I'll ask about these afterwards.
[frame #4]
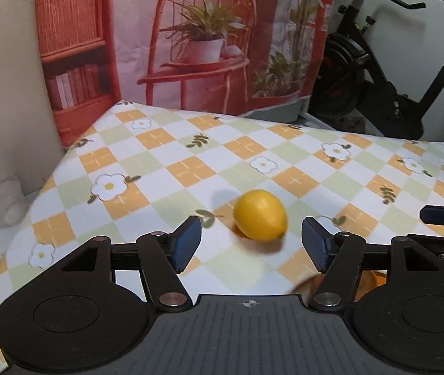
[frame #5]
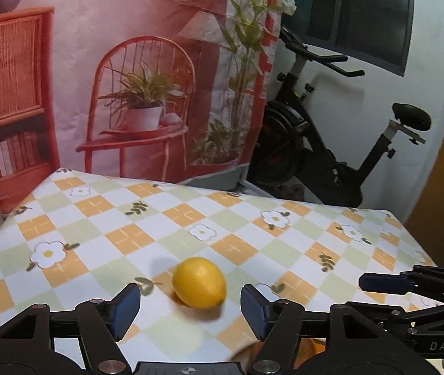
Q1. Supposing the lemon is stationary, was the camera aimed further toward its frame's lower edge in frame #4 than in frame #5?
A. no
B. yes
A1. B.

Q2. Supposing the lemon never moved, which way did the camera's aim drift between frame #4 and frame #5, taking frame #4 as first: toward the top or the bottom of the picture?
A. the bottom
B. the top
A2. B.

